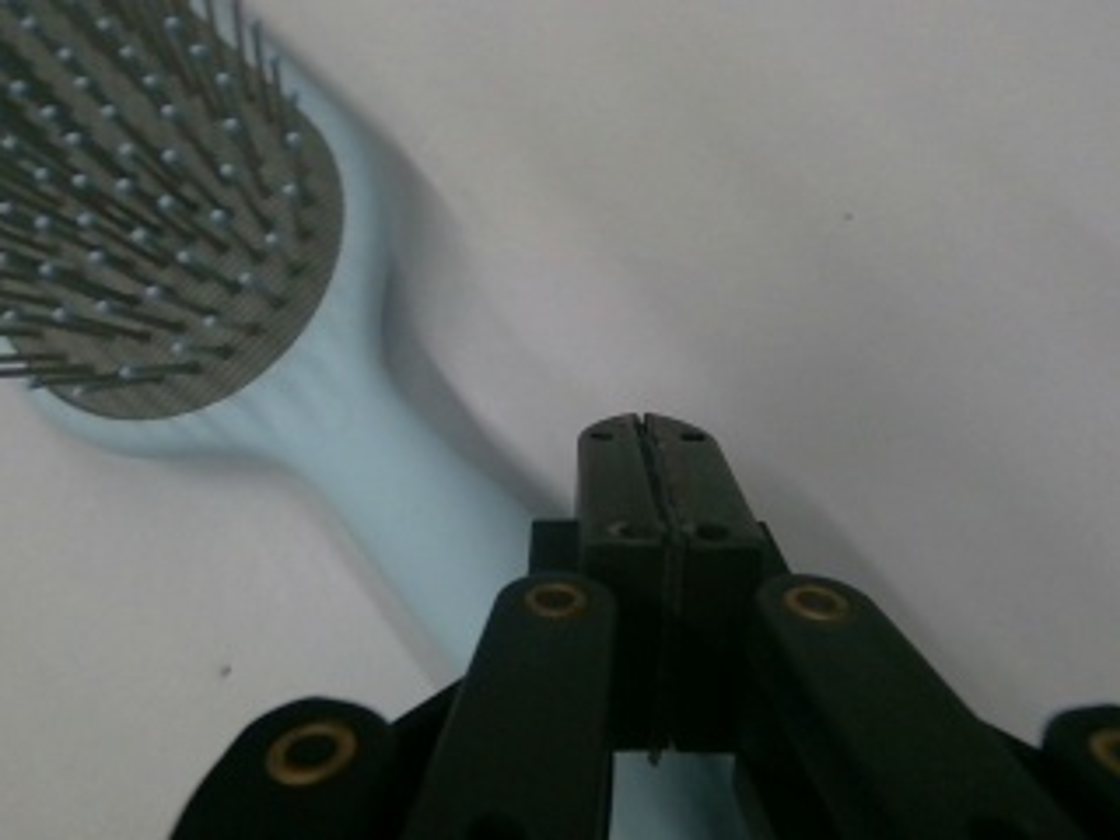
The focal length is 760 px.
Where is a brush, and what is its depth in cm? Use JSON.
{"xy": [103, 187], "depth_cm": 12.3}
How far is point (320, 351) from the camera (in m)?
0.12
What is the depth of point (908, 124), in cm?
14.0
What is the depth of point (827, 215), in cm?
13.6
